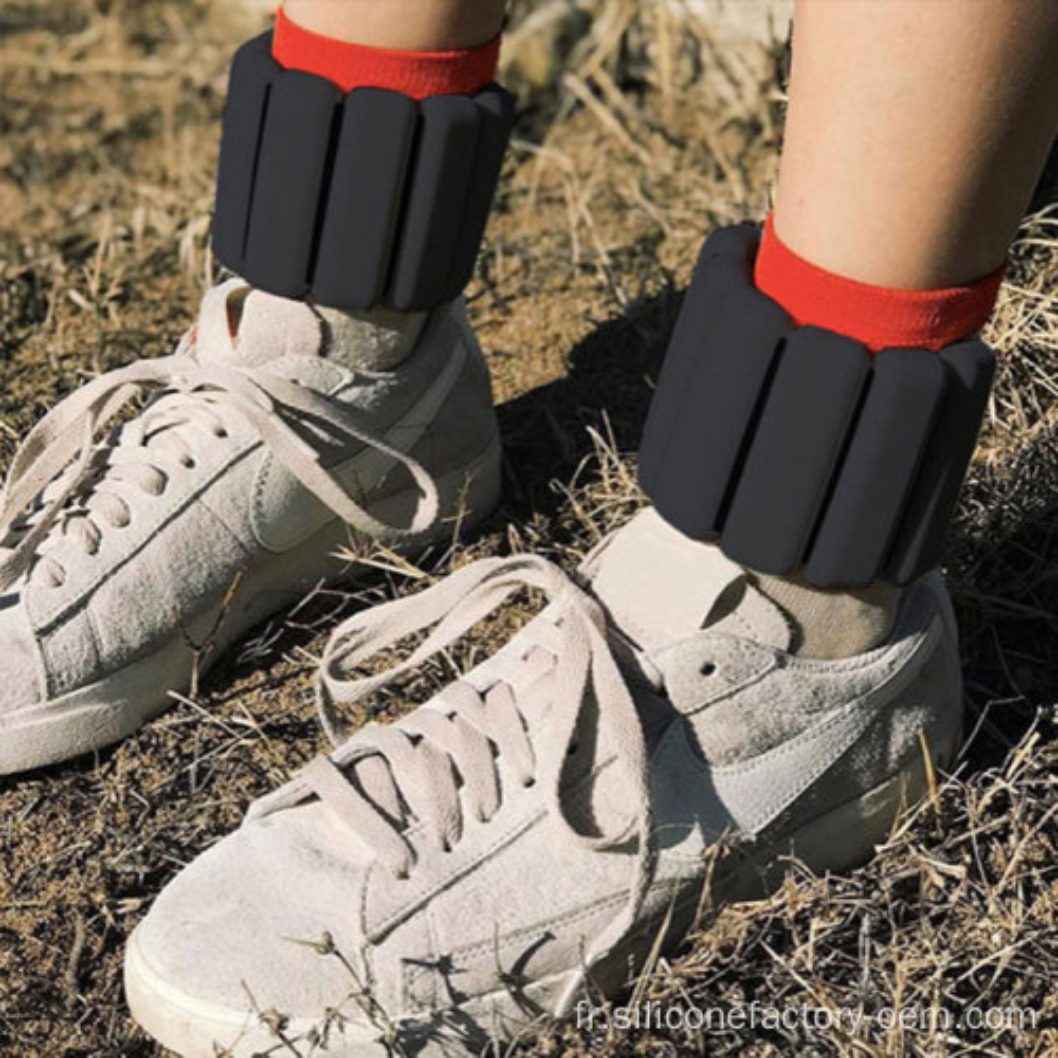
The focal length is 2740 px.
The camera is separated from the shoe tongue at <678, 587> by 916 mm.
The real-world width of the shoe swoosh logo at <752, 777> is close to 45 mm.
Width-wise, the shoe toe cap at <250, 936> comes in at 87 mm.
Seen from the camera, the ankle weight at <805, 436> lies at a depth of 869 mm.
